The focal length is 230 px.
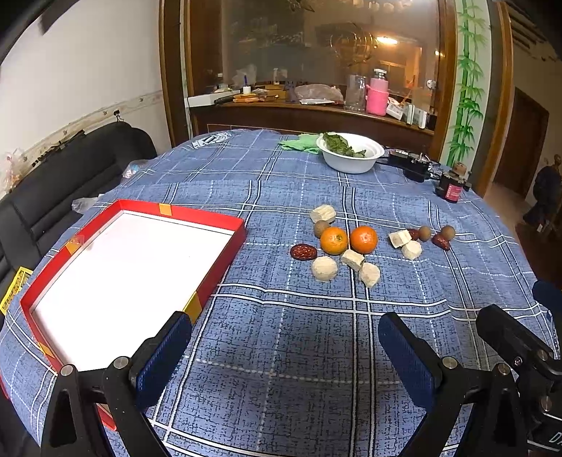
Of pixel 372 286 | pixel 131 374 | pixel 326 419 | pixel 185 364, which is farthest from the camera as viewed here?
pixel 372 286

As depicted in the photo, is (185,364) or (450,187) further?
(450,187)

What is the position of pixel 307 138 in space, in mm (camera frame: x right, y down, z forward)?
(75, -265, 617)

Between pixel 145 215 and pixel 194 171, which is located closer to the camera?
pixel 145 215

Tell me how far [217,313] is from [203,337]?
2.8cm

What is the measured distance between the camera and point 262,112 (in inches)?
34.79

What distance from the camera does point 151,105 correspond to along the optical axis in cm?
125.0

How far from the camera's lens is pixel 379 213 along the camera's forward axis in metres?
0.342

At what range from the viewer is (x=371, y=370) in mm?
151

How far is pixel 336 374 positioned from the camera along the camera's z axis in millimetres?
151

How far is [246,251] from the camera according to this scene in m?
0.269

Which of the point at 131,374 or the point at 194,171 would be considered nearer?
the point at 131,374

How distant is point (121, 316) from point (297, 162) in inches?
17.68

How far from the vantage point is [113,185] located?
3.098ft

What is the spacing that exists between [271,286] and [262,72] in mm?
1192

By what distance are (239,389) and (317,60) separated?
46.26 inches

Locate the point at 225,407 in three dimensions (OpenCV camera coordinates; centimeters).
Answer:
(-4.3, 13.4, 12.7)

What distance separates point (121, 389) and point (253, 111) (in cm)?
103.8

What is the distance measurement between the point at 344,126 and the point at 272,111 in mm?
304

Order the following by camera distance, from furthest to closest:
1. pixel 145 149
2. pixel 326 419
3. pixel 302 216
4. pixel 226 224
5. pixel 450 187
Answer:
pixel 145 149, pixel 450 187, pixel 302 216, pixel 226 224, pixel 326 419

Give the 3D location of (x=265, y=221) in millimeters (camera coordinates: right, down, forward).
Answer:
(-21, -9, 314)

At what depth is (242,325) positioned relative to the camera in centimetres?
18.8

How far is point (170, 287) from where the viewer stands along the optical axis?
0.217 m
